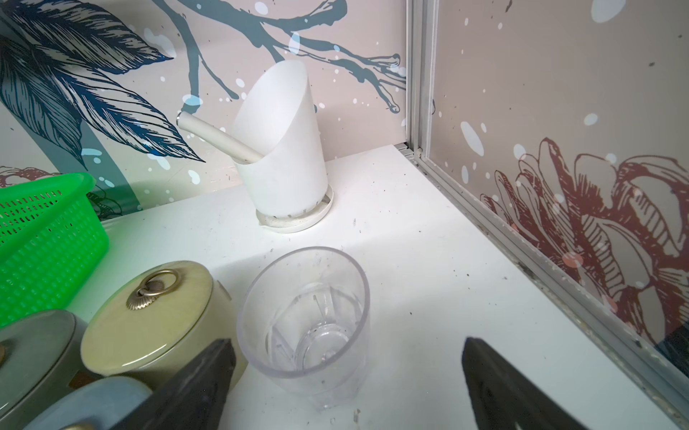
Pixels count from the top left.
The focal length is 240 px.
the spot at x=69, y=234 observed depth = 29.4 centimeters
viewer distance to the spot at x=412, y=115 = 50.1 centimeters
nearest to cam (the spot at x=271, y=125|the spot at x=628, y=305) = The spot at x=628, y=305
